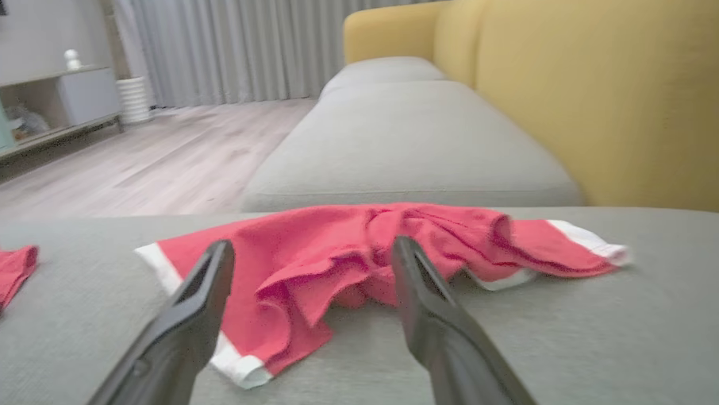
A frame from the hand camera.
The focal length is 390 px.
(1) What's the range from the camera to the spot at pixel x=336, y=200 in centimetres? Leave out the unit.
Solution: 63.7
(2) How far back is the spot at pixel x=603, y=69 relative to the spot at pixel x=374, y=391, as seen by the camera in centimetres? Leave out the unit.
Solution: 41.3
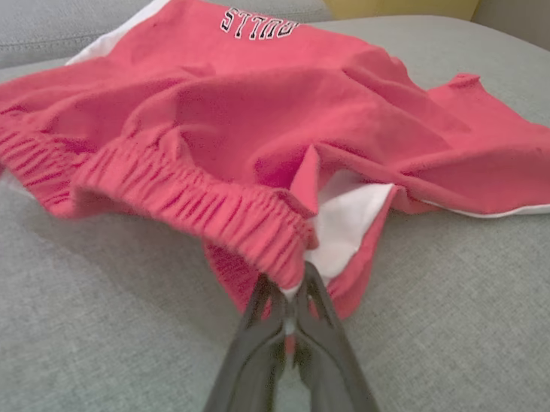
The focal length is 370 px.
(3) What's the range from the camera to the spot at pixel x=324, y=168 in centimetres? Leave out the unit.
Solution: 14.7
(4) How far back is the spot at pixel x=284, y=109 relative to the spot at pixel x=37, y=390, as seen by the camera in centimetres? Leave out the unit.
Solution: 5.3
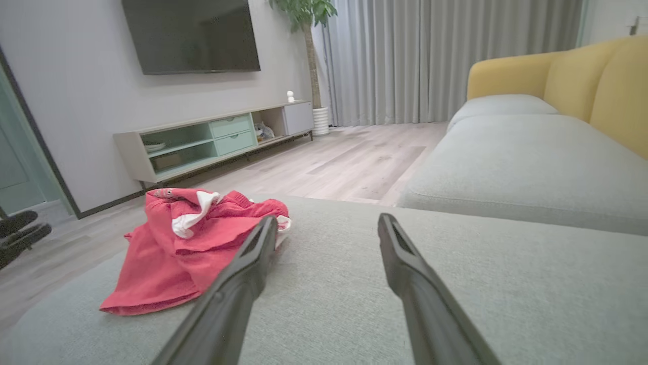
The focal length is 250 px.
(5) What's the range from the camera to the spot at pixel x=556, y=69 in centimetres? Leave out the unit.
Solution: 168.0
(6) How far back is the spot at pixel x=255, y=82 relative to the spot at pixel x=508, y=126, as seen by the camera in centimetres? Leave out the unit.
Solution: 172.8
